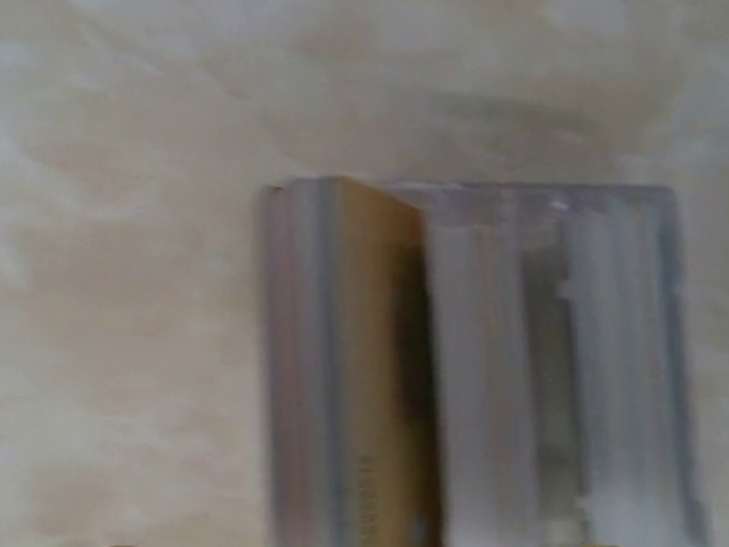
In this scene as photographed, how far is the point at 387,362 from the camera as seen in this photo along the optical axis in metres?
0.144

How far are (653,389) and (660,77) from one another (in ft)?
0.396

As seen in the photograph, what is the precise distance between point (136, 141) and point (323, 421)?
0.125m

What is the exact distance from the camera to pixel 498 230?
0.518 ft

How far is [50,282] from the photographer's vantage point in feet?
0.676

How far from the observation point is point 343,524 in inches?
5.00

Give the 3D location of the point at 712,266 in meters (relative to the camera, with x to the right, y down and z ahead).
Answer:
(0.112, -0.002, 0.226)

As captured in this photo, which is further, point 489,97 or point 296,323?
point 489,97

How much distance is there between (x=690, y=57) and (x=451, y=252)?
13.7 cm

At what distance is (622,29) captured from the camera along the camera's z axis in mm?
235

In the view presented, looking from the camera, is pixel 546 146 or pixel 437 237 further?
pixel 546 146

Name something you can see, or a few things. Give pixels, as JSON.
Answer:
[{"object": "clear plastic slotted rack", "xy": [624, 416]}]

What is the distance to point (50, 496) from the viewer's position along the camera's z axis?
19.7 centimetres

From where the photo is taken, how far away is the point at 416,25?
0.229 metres

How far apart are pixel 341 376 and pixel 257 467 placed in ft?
0.283

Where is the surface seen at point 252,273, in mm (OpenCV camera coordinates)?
(-34, 0, 212)

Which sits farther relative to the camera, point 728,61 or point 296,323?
point 728,61

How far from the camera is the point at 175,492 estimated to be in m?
0.200
